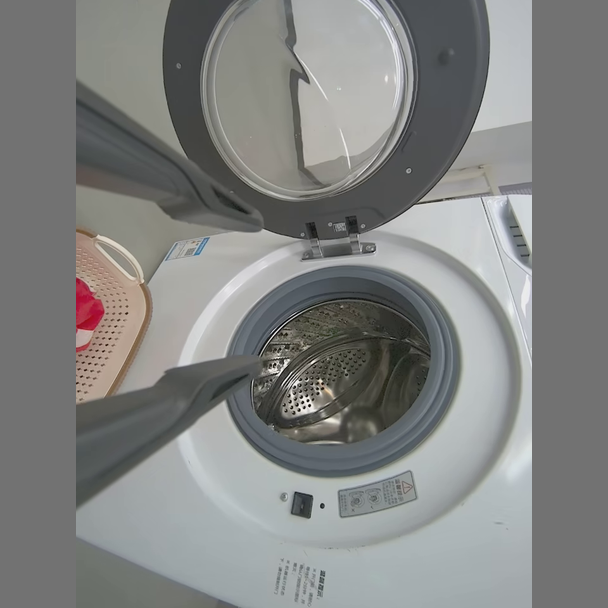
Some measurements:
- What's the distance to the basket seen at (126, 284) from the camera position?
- About 54.0 cm.
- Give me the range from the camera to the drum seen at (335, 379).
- Depth: 82.4 cm.
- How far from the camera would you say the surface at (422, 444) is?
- Depth: 36.0 cm.
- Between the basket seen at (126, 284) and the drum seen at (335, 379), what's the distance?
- approx 54.4 cm
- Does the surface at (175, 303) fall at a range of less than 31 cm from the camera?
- no
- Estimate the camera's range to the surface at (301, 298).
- The depth is 60.1 cm.
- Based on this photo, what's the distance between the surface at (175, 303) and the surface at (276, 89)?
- That's roughly 41.9 cm.
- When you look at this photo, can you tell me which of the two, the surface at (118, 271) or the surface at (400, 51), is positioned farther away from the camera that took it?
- It's the surface at (118, 271).
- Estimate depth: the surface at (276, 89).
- The surface at (276, 89) sits about 42.5 cm away.
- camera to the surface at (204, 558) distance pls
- Maybe 32.8 cm.
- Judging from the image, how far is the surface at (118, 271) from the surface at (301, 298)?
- Roughly 33.5 cm.
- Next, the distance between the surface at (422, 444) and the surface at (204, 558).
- Estimated: 26.2 cm.
